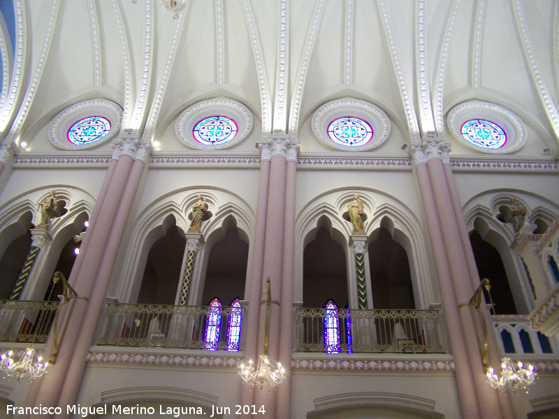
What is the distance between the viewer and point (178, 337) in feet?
33.2

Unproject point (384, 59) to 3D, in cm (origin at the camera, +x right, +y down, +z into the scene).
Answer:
(321, -460, 1473)

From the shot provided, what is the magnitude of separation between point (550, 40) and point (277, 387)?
41.2 feet

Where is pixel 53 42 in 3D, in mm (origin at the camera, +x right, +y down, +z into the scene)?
(-7005, -5186, 14961)

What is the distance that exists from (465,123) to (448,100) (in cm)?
90

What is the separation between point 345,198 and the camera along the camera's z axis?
501 inches

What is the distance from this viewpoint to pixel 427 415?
9.02 meters

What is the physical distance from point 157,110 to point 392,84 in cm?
710

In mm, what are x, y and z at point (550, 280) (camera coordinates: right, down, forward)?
(4041, 1056, 7188)

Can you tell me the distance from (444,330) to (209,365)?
4776 mm

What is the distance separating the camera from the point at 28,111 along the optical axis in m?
14.6

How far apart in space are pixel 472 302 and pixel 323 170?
539 centimetres

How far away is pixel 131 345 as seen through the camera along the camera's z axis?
9859mm

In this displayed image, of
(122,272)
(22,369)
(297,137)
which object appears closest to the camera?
(22,369)

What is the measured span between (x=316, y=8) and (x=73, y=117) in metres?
8.28

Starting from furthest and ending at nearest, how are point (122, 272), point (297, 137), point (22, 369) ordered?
point (297, 137), point (122, 272), point (22, 369)

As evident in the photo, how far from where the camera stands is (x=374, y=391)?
9.06 meters

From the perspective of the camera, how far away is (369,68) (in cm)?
1502

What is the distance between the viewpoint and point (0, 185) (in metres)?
13.0

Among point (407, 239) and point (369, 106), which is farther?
point (369, 106)

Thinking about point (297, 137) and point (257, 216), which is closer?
point (257, 216)

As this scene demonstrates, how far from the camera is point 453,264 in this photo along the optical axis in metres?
10.3

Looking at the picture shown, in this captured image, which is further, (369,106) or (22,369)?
(369,106)
